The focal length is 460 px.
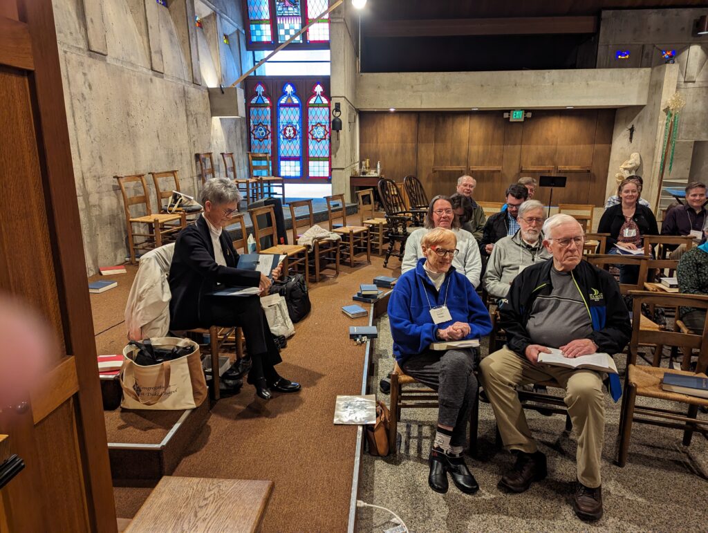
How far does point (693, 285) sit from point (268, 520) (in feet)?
9.34

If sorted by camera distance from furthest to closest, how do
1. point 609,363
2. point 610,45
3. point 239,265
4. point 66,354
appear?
point 610,45 > point 239,265 > point 609,363 > point 66,354

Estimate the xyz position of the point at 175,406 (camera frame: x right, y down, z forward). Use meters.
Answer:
(-0.91, 0.71, 2.35)

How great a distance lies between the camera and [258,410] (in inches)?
105

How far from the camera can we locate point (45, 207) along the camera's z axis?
0.97m

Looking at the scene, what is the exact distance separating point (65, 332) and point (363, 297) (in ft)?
11.6

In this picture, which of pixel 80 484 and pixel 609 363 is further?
pixel 609 363

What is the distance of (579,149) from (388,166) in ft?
13.7

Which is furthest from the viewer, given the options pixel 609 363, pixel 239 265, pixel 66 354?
pixel 239 265

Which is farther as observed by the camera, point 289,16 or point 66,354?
point 289,16

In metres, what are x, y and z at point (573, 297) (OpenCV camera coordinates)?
(1.13, 0.16, 2.38)

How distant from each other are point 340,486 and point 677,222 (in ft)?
14.3

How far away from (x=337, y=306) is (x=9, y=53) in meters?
3.69

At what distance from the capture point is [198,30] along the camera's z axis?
310 inches

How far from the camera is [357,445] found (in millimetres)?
2307

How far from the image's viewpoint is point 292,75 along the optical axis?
410 inches

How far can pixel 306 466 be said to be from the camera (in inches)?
86.7

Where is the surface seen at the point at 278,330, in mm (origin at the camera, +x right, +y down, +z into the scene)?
(-591, 502, 3617)

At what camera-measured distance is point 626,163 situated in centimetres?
934

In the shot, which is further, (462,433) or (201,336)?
(201,336)

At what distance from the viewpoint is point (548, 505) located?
214 centimetres

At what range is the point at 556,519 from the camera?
2.06m

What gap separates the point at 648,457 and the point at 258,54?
34.6ft
